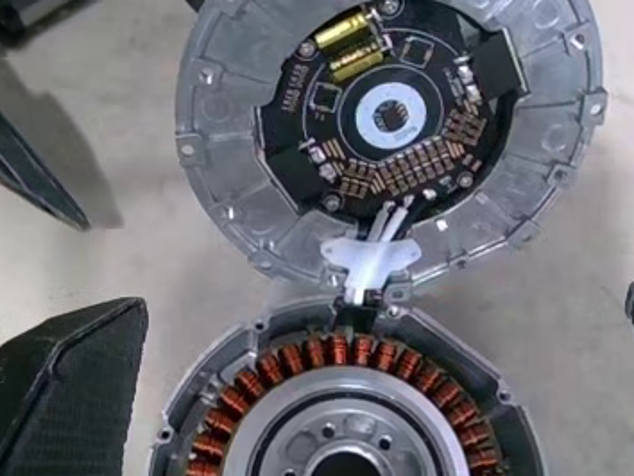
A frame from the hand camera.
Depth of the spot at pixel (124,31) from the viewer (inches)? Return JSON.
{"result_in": 9.6}
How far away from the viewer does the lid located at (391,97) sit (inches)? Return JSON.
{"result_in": 5.9}
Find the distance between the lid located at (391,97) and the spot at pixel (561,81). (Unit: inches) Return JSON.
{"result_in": 1.4}
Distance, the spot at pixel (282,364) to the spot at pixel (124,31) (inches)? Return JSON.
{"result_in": 5.6}
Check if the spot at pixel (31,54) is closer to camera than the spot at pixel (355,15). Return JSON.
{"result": false}
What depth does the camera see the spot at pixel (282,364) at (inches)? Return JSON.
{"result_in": 6.4}
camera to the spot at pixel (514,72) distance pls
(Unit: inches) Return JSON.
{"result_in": 5.7}
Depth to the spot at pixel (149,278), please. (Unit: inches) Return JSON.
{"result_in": 8.3}
